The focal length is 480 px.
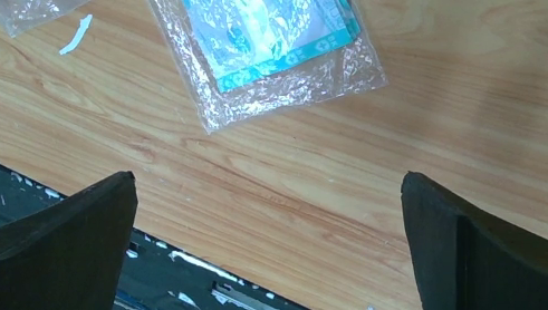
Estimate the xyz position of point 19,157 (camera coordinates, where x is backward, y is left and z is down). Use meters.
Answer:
(-0.303, 0.158, 0.001)

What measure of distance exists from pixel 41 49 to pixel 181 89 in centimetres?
8.5

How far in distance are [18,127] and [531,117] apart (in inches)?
10.76

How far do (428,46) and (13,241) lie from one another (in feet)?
0.47

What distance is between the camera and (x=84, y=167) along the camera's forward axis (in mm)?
282

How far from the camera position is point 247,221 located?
0.25 m

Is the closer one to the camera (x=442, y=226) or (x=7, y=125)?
(x=442, y=226)

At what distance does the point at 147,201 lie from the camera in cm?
27.4

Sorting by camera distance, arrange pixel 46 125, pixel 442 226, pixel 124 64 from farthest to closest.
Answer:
pixel 46 125 > pixel 124 64 > pixel 442 226

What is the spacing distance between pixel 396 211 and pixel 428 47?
0.08m

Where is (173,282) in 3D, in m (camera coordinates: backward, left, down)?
(-0.302, 0.061, 0.078)

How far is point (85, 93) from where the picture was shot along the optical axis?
25.3 centimetres

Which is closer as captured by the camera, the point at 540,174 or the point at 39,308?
the point at 39,308

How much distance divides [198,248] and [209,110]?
9.2 centimetres

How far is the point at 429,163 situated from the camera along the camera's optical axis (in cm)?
19.6

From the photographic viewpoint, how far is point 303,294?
0.862 feet

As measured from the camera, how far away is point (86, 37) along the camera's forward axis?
0.23 m

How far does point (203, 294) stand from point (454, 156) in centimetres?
17.6

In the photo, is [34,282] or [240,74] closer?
[34,282]

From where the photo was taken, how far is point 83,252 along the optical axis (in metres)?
0.11

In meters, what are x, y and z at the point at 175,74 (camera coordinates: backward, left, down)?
(-0.224, 0.046, -0.038)

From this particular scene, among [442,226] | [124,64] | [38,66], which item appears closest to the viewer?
[442,226]

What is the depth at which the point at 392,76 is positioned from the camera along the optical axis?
184 mm
